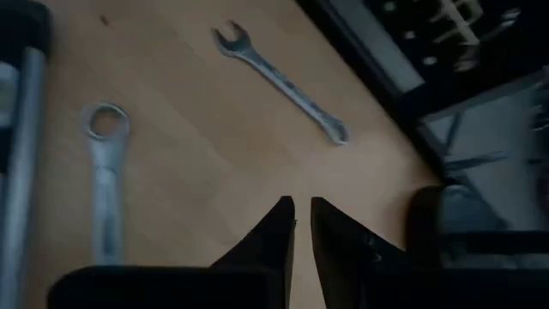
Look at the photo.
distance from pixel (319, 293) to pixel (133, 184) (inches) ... 5.8
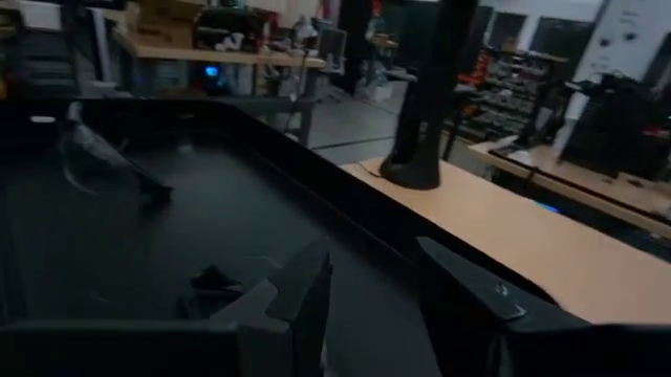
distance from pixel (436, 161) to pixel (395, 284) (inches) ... 52.2
